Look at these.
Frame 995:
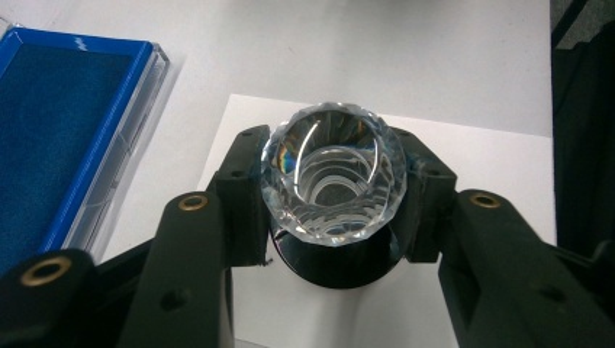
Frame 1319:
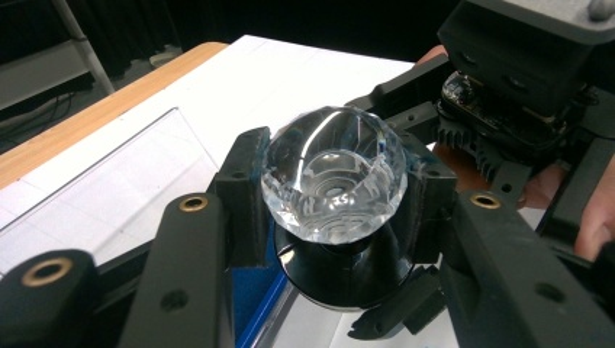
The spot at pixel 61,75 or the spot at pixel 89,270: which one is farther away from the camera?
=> spot at pixel 61,75
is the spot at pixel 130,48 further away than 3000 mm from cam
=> no
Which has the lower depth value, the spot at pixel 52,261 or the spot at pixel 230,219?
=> spot at pixel 52,261
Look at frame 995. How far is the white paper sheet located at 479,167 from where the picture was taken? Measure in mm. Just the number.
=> 130
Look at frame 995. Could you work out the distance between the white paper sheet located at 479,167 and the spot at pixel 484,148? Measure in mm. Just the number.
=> 9
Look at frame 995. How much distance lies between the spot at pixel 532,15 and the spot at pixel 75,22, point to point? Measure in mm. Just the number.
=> 253
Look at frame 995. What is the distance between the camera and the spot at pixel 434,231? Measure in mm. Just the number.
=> 90
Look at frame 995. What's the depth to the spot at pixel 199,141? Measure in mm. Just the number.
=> 149
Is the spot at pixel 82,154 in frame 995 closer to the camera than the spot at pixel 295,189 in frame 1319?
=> no
